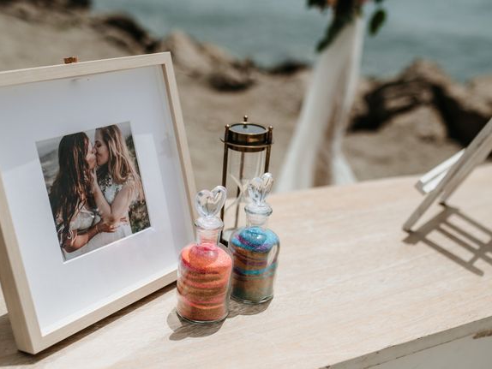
the glass bottle with blue sand at (255, 246) real width - 1.9 inches
the glass bottle with blue sand at (255, 246) estimated length - 4.9 inches
width across the glass bottle at (205, 264) - 1.9 inches
the glass bottle at (205, 264) long side - 4.9 inches
camera range to the framed photograph at (78, 187) - 26.6 inches
the glass bottle at (205, 264) camera depth - 26.8 inches
depth reading for the glass bottle with blue sand at (255, 246) - 28.0 inches
